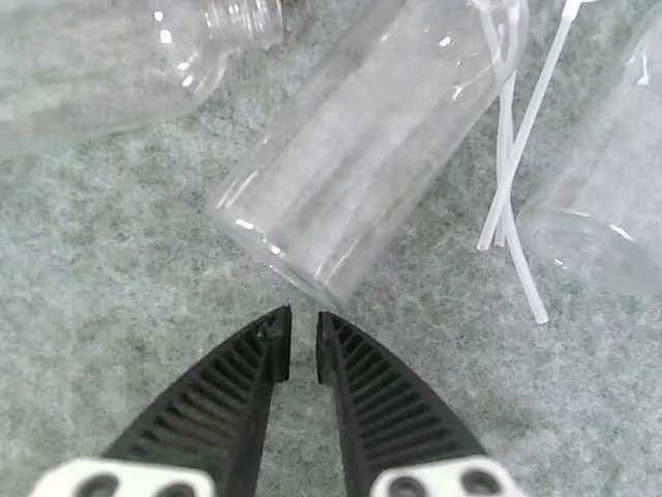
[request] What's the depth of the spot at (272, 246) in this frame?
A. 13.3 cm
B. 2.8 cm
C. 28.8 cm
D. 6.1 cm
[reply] A
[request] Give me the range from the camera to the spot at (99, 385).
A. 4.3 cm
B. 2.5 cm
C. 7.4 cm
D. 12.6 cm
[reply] D
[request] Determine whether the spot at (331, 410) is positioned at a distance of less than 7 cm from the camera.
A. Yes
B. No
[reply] B
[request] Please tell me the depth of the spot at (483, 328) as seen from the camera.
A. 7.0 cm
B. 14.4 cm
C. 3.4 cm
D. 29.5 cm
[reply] B
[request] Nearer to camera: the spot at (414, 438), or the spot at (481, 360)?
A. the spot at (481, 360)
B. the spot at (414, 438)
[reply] B
